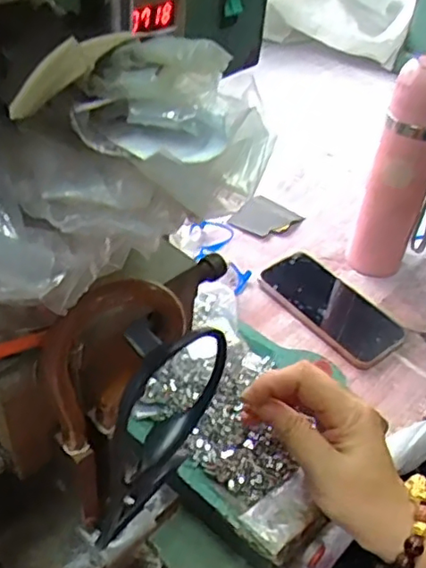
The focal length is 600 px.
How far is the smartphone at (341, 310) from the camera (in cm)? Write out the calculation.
Edge pixels: (272, 264), (387, 356)
Real size parallel to the image plane ≈ 16.0 cm
Size in the image = √((387 − 272)² + (356 − 264)²) = 147 px
Distance from the camera = focal length × real size / size in the image = 600 × 16.0 / 147 = 65.3 cm
